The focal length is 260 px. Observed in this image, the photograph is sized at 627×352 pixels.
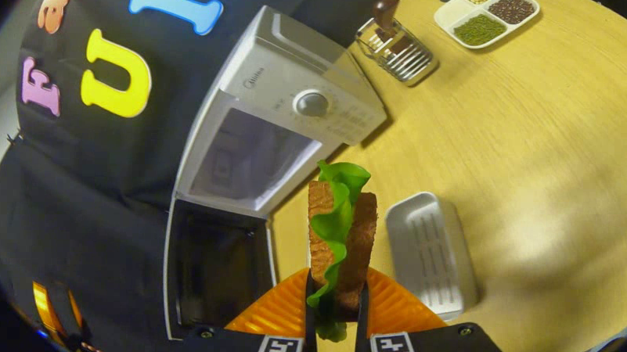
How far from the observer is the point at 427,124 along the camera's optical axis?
31.2 cm

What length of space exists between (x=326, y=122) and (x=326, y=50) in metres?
0.170

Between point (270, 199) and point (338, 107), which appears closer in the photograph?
point (338, 107)

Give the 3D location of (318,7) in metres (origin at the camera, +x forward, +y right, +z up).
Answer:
(0.446, 0.003, 0.435)

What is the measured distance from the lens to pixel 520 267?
0.540 ft

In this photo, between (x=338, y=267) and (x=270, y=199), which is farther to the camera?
(x=270, y=199)

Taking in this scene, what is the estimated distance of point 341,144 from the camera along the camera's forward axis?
0.460 metres

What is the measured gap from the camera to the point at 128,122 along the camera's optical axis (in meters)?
0.631

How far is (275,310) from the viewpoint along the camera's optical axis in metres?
0.095

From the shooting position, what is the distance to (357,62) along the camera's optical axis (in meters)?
0.489

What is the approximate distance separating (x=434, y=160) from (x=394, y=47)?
0.186m

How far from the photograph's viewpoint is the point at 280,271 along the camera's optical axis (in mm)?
508

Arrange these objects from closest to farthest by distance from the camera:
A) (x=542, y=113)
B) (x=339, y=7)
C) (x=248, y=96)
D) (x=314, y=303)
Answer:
(x=314, y=303) → (x=542, y=113) → (x=248, y=96) → (x=339, y=7)

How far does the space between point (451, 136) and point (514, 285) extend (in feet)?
0.717

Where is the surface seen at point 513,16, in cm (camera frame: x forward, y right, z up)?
(18.6, 27.3, 25.0)

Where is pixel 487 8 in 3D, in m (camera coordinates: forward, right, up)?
(0.220, 0.257, 0.285)

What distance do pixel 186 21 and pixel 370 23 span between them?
1.516 feet

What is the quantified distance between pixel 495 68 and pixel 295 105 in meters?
0.276

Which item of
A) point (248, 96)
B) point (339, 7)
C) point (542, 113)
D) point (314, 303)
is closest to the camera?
point (314, 303)

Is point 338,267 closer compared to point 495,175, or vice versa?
point 338,267

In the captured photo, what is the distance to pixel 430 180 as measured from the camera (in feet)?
0.948

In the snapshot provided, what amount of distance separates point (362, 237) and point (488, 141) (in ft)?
0.717

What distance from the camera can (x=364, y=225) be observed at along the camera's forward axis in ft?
0.423
